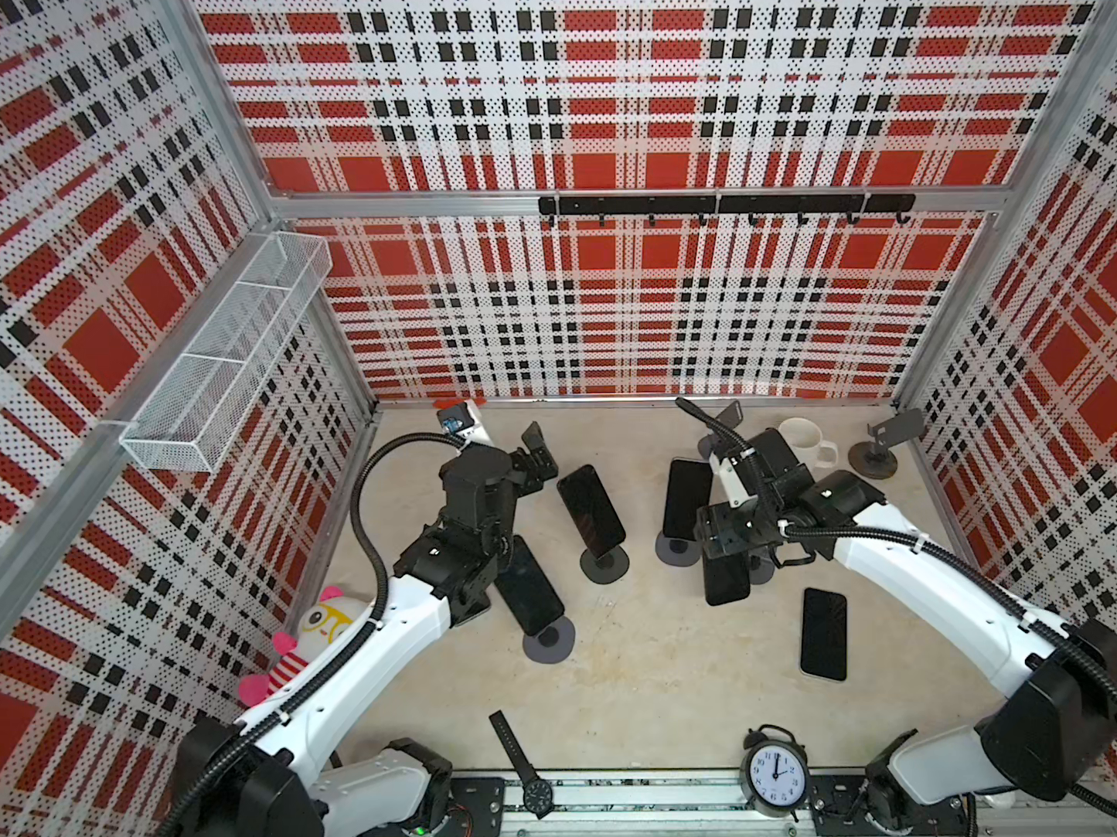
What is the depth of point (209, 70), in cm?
76.1
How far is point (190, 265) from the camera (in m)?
0.766
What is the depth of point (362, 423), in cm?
126.0
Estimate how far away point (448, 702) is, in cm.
84.7
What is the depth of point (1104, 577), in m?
0.773
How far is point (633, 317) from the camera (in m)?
1.129
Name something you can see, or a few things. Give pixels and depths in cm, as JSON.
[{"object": "black wrist watch", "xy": [538, 794], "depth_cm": 75.6}, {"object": "white wire mesh basket", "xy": [188, 422], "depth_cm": 69.4}, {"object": "black hook rail", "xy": [850, 205], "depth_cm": 89.6}, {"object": "black alarm clock", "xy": [774, 772], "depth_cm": 75.5}]
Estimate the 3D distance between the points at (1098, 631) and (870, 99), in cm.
75.1
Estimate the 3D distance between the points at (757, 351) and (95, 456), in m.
1.077
